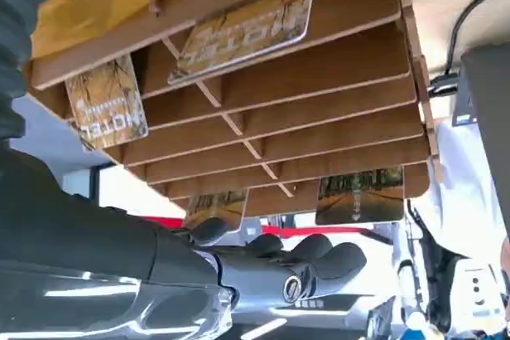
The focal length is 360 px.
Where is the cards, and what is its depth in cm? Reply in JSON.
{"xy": [242, 31], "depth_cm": 12.9}
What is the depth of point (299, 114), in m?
0.20
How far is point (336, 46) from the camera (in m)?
0.18
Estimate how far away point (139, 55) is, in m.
0.20
